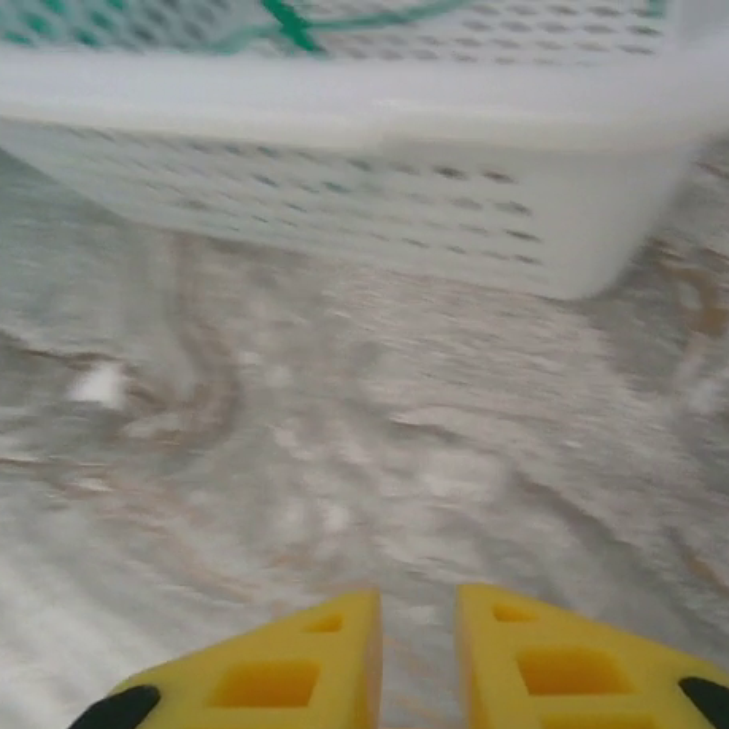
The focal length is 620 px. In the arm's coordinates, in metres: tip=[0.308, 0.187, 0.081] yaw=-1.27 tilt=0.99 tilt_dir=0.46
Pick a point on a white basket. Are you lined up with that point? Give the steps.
White basket: pixel (289, 167)
Where the gripper would land if lowered vertically: (482, 661)
Error right in the image ≈ -0.025 m
Error up in the image ≈ 0.095 m
Image right, in the arm's axes = (cos(yaw), sin(yaw)) = (cos(-1.27), sin(-1.27)) = (0.296, -0.955)
Image up, in the arm's axes = (-sin(yaw), cos(yaw)) = (0.955, 0.296)
Move = error right × image right + error up × image up = -0.025 × (0.296, -0.955) + 0.095 × (0.955, 0.296) = (0.083, 0.052) m
Goal = tip + move = (0.308, 0.187) + (0.083, 0.052) = (0.391, 0.239) m
Distance to move = √(0.083² + 0.052²) = 0.098 m
Lined up (within 0.02 m)? 0.098 ≥ 0.02, so no
